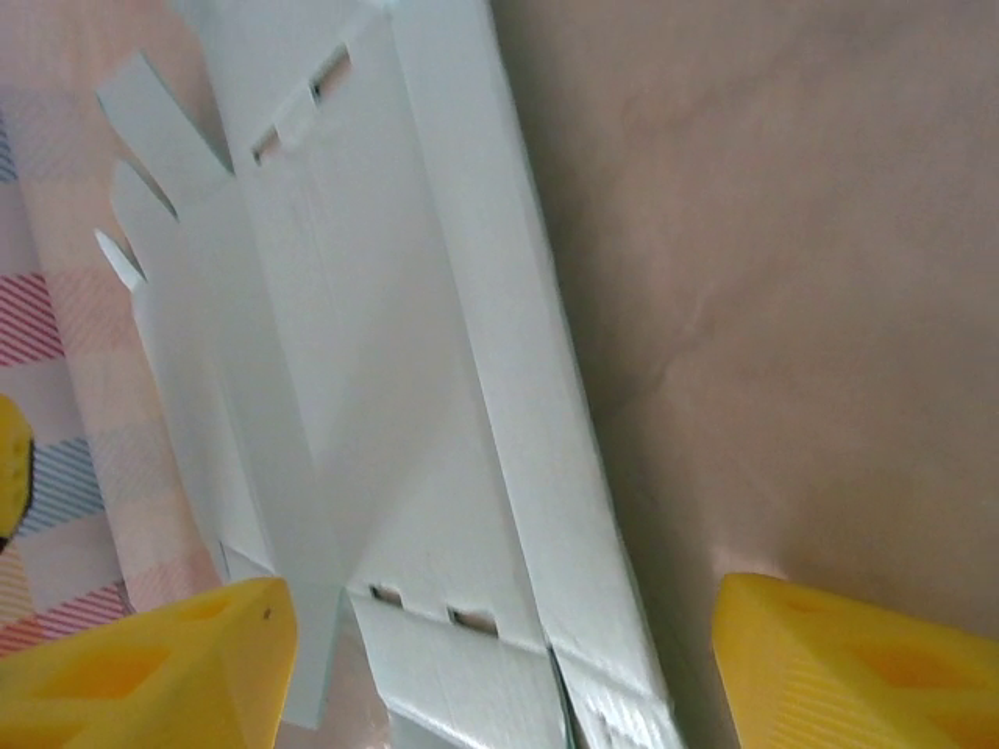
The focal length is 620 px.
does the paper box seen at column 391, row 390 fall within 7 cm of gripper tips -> No.
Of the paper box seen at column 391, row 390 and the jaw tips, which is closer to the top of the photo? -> The paper box seen at column 391, row 390.
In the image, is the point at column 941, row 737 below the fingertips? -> Yes.
